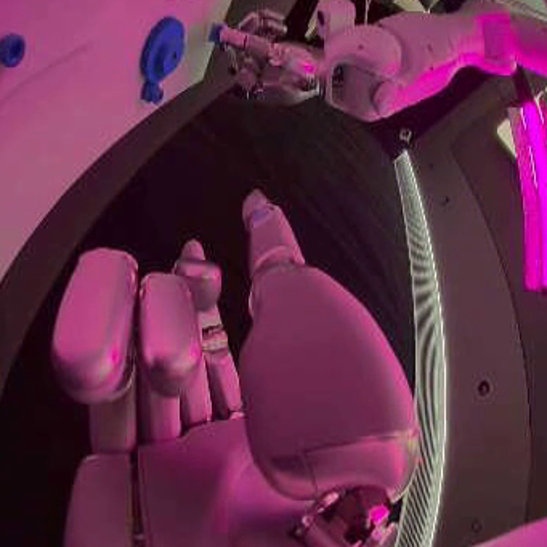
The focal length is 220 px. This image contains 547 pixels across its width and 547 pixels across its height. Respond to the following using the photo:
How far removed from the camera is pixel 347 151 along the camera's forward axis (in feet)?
5.219

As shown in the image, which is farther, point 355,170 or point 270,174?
point 355,170

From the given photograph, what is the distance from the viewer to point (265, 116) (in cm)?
110.3

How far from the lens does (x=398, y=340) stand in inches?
48.26

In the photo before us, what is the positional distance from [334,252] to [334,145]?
0.812 metres

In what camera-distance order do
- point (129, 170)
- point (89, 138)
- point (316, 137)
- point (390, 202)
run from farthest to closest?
1. point (390, 202)
2. point (316, 137)
3. point (129, 170)
4. point (89, 138)

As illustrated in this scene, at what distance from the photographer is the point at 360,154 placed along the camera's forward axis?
1751mm

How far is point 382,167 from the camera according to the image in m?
2.057

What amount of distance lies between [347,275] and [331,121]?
1.174 metres

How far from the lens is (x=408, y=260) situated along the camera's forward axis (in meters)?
1.683

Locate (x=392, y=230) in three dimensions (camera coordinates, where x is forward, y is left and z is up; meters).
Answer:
(1.648, -0.986, 0.295)

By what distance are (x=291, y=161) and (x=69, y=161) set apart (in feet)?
3.528

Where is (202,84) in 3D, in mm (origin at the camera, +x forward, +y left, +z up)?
(342, 126, 295)

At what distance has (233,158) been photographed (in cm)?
86.1

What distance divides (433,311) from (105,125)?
188.3 centimetres

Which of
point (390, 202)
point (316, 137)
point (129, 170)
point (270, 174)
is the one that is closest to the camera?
point (129, 170)

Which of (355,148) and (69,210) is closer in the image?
(69,210)

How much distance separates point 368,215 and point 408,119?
2.040 metres

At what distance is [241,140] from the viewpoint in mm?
925

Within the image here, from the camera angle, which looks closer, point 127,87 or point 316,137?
point 127,87

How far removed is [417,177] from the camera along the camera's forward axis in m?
2.174

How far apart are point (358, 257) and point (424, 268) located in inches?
35.08

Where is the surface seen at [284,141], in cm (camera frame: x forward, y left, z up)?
(112.1, -7.2, 58.3)
